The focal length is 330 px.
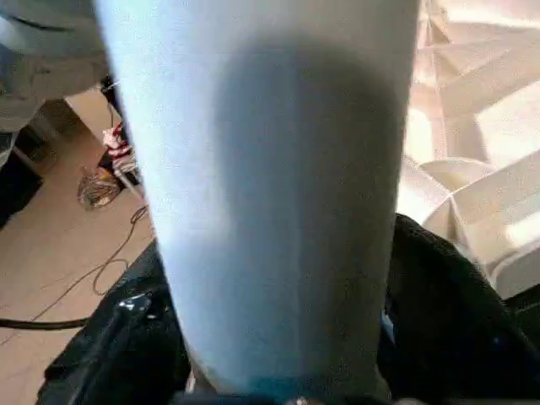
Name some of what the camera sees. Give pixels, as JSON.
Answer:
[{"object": "ribbed underside", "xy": [473, 100]}]

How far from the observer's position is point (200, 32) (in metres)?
0.039

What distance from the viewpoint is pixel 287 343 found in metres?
0.062

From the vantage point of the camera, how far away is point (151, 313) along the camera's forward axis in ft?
0.209

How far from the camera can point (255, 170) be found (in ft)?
0.150

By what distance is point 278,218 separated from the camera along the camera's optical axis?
4.9 cm

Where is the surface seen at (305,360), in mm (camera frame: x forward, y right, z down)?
(64, 7, 30)

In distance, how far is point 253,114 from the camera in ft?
0.139

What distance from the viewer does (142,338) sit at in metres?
0.062

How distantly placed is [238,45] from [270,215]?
23 millimetres

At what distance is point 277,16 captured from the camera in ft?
0.124

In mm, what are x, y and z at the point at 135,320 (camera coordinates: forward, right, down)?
(61, -25, 22)
